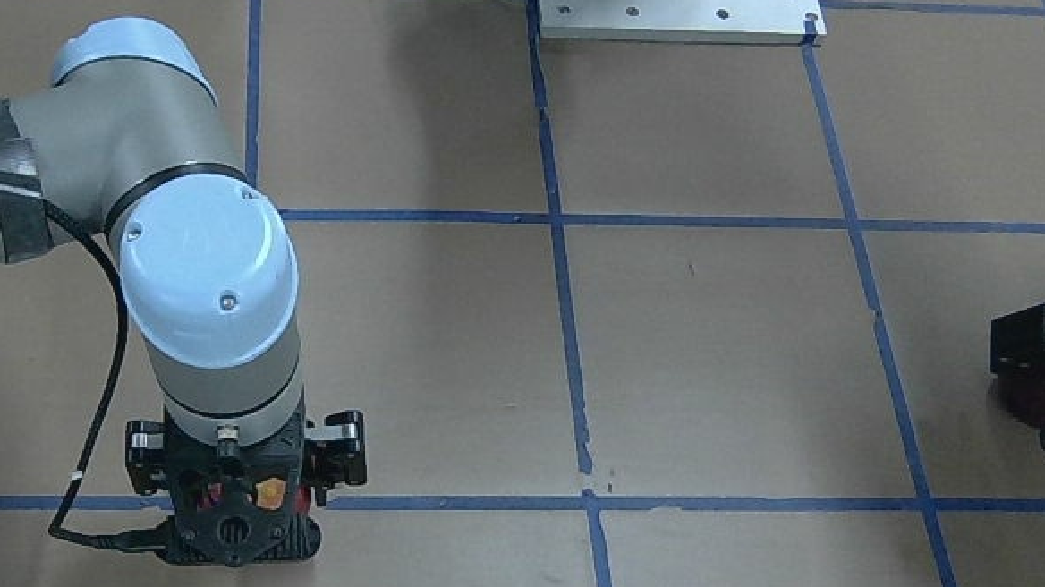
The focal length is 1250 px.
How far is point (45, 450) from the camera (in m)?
0.866
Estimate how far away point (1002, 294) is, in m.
0.969
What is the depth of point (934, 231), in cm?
99.1
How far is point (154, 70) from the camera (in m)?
0.606
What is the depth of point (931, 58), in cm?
108.8
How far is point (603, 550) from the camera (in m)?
0.847
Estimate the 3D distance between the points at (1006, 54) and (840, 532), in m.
0.500
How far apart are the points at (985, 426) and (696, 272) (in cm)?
23.1
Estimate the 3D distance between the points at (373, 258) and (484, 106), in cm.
18.0
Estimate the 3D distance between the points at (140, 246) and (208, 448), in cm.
14.9
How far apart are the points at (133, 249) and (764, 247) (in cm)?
61.4
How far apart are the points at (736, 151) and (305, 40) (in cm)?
37.2
